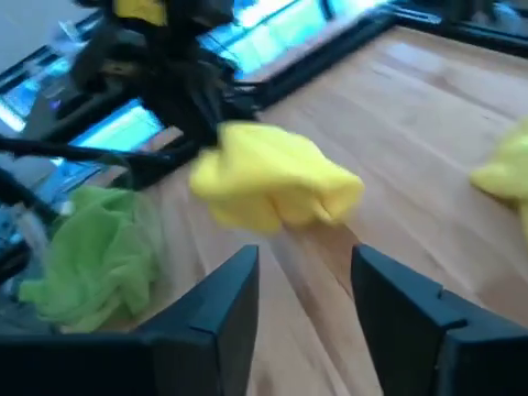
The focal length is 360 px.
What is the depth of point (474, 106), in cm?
44.3
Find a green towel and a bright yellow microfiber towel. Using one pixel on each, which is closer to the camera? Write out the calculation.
Green towel: at (101, 257), depth: about 43.3 cm
Bright yellow microfiber towel: at (267, 182), depth: about 29.0 cm
Depths: 29.0 < 43.3
Closer: bright yellow microfiber towel
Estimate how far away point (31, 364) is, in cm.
3.5
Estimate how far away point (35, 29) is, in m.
2.486
